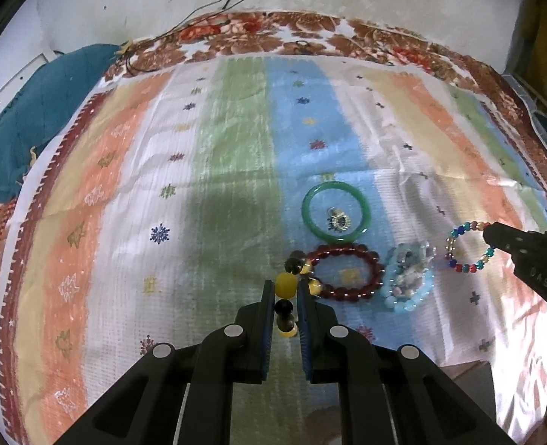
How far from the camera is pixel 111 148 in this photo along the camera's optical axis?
29.9 centimetres

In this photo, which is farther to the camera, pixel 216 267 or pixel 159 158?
pixel 159 158

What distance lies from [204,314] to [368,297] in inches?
5.82

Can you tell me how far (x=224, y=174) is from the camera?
267 millimetres

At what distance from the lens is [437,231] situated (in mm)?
220

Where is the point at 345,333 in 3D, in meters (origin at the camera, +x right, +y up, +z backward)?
(0.025, -0.039, -0.072)

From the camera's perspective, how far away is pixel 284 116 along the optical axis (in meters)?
0.324

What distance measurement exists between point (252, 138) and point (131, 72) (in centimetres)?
53.2

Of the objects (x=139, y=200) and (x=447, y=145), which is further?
(x=447, y=145)

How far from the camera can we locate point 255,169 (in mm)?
270

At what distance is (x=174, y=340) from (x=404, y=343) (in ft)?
0.678

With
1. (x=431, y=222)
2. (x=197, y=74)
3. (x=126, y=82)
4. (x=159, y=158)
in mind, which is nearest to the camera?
(x=431, y=222)

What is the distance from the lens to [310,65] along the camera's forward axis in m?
0.434

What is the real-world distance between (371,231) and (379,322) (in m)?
0.094

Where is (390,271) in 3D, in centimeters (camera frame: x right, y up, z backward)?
(11.4, -4.7, -20.2)

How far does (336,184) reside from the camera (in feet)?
0.844

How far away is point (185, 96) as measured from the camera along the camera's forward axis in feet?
1.183
